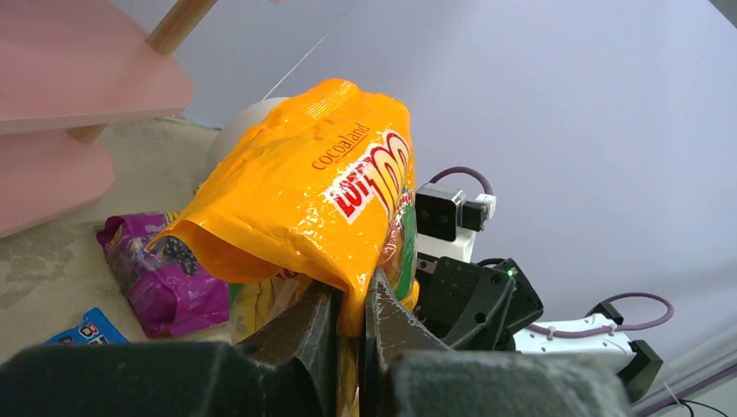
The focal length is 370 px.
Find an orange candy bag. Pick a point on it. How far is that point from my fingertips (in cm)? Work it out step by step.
Where the fingertips would meet: at (354, 275), depth: about 14.8 cm
Orange candy bag: at (298, 213), depth: about 10.8 cm
Ahead = object depth - fingertip depth = 10.8 - 14.8 = -4.0 cm
Right of the fingertips: about -1.4 cm
Down from the fingertips: about -2.5 cm
Distance = sqrt(ahead^2 + right^2 + down^2) = sqrt((-4.0)^2 + (-1.4)^2 + (-2.5)^2) = 4.9 cm
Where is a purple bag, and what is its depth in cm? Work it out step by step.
Location: (177, 295)
Edge pixels: (136, 214), (196, 329)
Apparent span = sqrt((196 - 136)^2 + (329 - 214)^2) = 130 px
Physical span: about 15.4 cm
Distance from the camera = focal length * physical span / apparent span = 370 * 15.4 / 130 = 43.8 cm
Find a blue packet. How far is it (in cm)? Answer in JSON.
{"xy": [96, 332], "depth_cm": 36.4}
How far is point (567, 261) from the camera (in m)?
0.772
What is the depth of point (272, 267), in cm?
12.4
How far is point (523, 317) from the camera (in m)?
0.346
